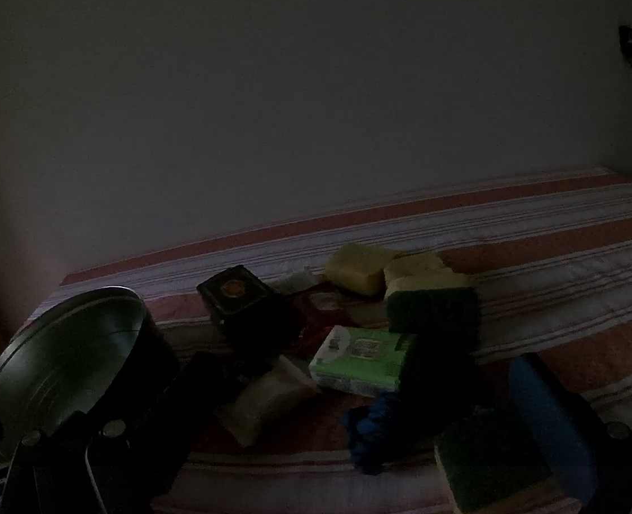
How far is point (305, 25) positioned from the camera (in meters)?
0.394

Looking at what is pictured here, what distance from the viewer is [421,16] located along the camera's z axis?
0.371 metres

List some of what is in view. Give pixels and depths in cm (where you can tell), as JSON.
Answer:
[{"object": "black box", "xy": [235, 297], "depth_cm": 28.8}, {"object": "green-and-white tissue pack", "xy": [361, 357]}, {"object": "green-topped sponge", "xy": [434, 311], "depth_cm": 23.8}, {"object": "red-and-white striped cloth", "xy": [614, 273]}, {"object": "tin", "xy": [62, 363]}]

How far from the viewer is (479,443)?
14.8cm

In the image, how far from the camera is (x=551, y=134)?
42.3cm

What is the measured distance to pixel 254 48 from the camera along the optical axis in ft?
1.368

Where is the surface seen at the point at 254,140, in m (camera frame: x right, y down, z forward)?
(-0.094, -0.170, 0.487)

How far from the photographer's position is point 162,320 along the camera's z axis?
1.258 feet

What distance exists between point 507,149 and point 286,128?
0.333 m

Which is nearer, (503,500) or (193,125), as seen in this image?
(503,500)

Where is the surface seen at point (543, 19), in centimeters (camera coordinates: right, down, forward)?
(31.8, -35.0, 33.5)

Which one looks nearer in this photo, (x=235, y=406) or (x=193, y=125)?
(x=235, y=406)

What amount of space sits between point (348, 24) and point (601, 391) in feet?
1.593

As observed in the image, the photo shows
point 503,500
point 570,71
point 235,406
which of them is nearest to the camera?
point 503,500

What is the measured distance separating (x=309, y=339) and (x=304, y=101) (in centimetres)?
33.0

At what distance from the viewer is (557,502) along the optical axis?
111 mm

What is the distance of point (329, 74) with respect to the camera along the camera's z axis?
42.5 cm

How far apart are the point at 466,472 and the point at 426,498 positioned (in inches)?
1.24
